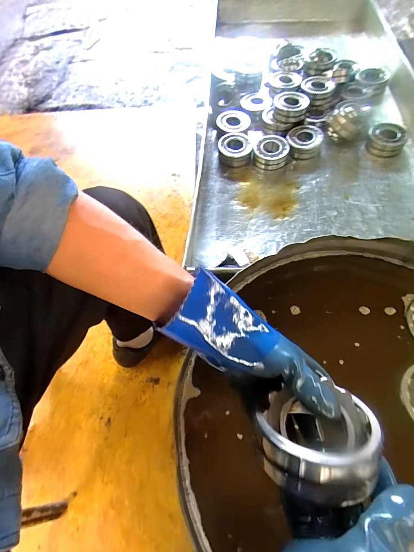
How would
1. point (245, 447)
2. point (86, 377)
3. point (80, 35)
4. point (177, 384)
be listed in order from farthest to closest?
point (80, 35), point (86, 377), point (245, 447), point (177, 384)

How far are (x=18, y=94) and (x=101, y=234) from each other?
1908mm

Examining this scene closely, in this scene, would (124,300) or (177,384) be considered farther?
(177,384)

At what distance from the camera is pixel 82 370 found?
79.4 centimetres

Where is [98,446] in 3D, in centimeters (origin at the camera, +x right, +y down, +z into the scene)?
(-27.5, 43.3, 70.2)

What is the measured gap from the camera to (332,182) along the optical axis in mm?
903

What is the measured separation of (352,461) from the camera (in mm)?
221

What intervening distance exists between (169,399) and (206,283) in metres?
0.583

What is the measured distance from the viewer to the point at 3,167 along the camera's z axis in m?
0.223

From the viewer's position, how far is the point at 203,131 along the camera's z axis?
1328 mm

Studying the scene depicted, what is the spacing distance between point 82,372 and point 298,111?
1.114m

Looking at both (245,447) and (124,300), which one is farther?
(245,447)

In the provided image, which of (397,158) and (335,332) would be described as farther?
(397,158)

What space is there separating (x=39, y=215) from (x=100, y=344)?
65.9 centimetres

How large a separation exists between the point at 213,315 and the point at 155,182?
1528 mm

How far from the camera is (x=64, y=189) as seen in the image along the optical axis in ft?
0.850

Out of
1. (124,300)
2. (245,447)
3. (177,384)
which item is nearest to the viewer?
(124,300)

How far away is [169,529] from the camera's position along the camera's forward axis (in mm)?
619

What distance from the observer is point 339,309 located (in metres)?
0.491

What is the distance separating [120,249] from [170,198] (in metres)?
0.868

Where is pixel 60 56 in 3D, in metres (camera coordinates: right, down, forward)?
(-0.943, -1.405, 1.777)

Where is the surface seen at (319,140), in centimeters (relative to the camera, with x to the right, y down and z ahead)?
(39.1, -46.9, 96.0)

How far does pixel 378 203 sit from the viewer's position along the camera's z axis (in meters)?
0.853
